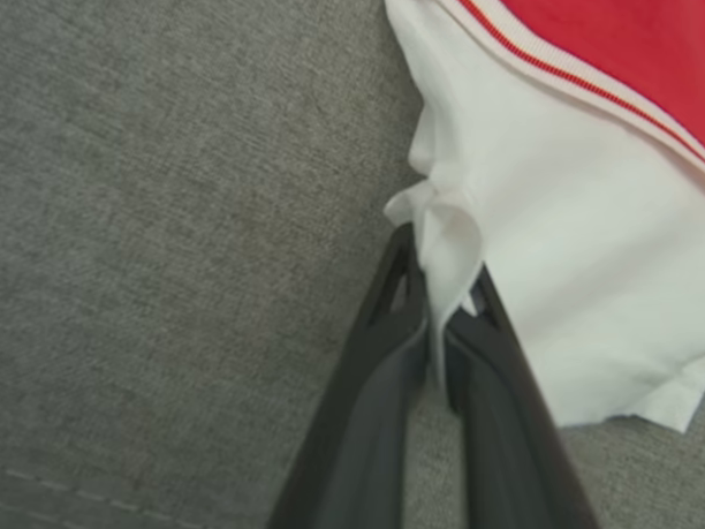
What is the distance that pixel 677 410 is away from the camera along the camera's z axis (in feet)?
0.480

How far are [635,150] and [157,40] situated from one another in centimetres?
12.5

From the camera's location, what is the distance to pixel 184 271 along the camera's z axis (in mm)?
113

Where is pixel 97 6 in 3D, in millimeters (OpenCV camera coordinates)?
(-50, -51, 114)

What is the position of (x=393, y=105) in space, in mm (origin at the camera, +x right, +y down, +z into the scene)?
(10, -38, 134)

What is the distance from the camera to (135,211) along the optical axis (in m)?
0.112

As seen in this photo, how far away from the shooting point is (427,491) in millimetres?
126

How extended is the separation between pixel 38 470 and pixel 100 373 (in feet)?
0.060

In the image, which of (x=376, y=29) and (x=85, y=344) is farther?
(x=376, y=29)

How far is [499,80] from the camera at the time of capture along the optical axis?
14.8 cm

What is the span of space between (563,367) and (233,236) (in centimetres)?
8.3

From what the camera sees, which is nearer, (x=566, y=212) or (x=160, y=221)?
(x=160, y=221)

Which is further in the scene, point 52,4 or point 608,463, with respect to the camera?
point 608,463

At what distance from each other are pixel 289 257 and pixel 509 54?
0.277 ft

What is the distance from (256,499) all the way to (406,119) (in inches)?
3.46

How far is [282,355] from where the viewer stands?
117 mm

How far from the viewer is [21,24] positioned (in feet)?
0.357

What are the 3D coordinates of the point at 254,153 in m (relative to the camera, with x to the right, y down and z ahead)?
(-0.020, -0.023, 0.120)

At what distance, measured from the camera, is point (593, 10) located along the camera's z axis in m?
0.165

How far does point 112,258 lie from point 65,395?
25mm

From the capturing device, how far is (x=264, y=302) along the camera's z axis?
0.117 m
